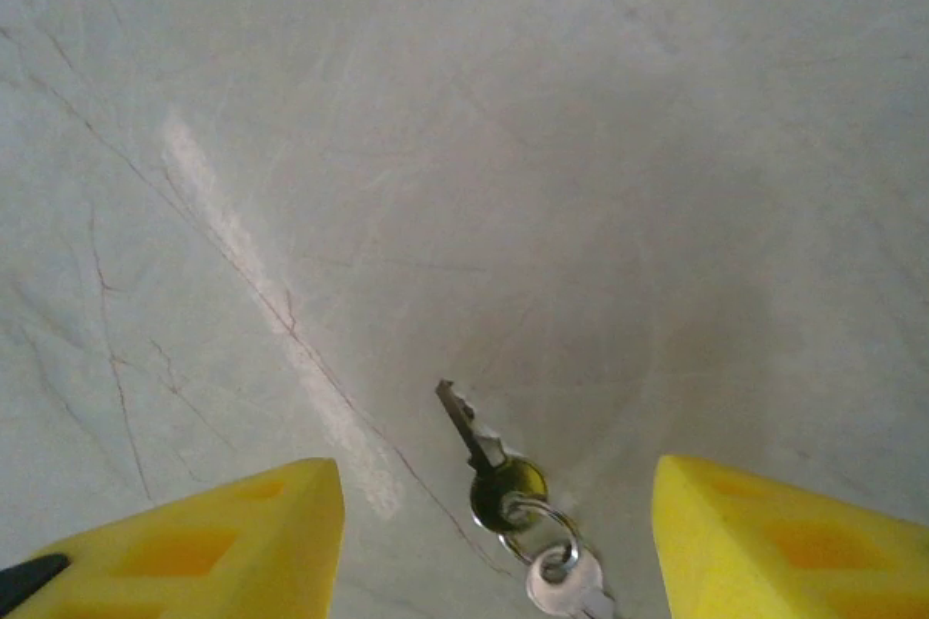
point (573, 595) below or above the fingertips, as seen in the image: Below
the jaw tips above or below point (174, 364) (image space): Below
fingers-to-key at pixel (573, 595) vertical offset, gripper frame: Down by 3.3 cm
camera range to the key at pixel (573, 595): 11.2 cm
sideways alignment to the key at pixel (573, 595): Right by 1.5 cm
